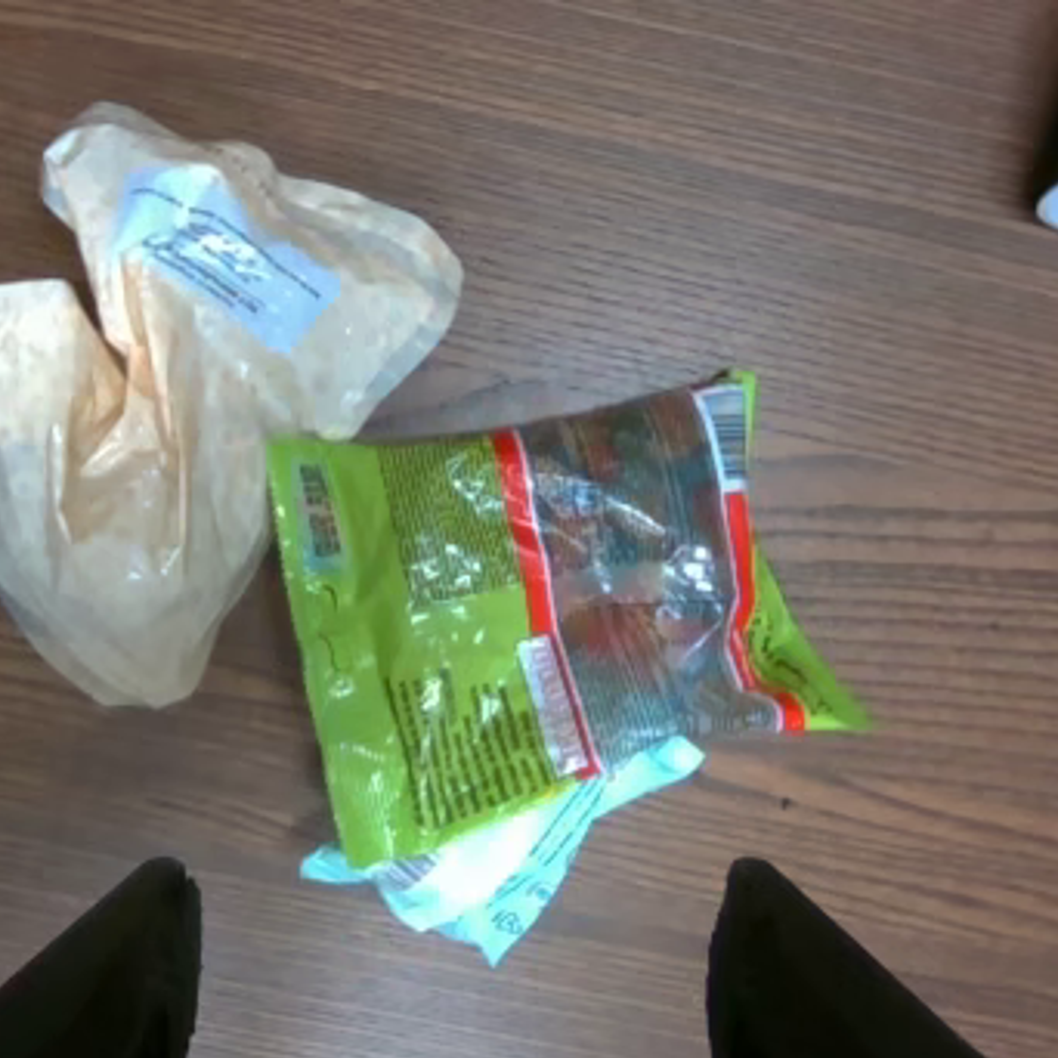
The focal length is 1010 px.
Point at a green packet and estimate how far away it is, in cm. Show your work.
Position in the image: (546, 623)
Opposite edges: (305, 659), (752, 547)
Size in pixels = √((752 − 305)² + (659 − 547)²) = 461 px
Physical size ≈ 15.6 cm
Depth = focal length × physical size / size in pixels = 1010 × 15.6 / 461 = 34.2 cm
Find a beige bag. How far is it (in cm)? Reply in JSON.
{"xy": [276, 289], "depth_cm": 31.1}
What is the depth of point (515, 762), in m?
0.331
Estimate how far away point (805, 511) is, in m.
0.377
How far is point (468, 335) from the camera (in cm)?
36.5
